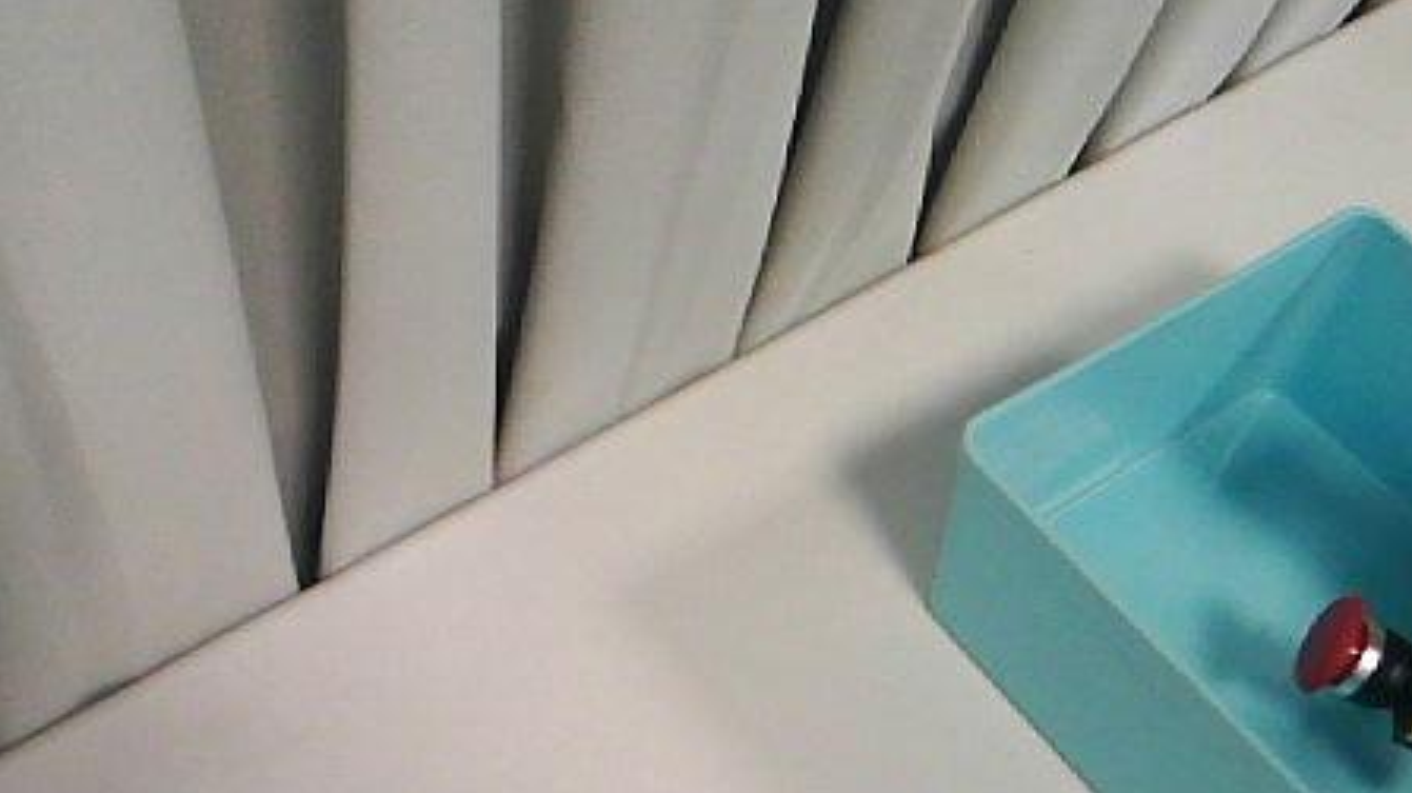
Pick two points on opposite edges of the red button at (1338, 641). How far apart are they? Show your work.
Real size ≈ 3.9 cm
Opposite edges: (1305, 691), (1363, 605)
Size in the image = √((1363 − 1305)² + (691 − 605)²) = 104 px
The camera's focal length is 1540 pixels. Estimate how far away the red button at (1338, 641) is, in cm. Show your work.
Distance from the camera = focal length × real size ÷ size in the image = 1540 × 3.9 ÷ 104 = 57.8 cm
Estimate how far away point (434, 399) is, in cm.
51.4
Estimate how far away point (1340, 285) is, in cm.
65.3
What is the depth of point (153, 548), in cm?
47.7
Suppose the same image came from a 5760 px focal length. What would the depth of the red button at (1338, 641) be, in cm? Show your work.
Distance from the camera = focal length × real size ÷ size in the image = 5760 × 3.9 ÷ 104 = 216.0 cm
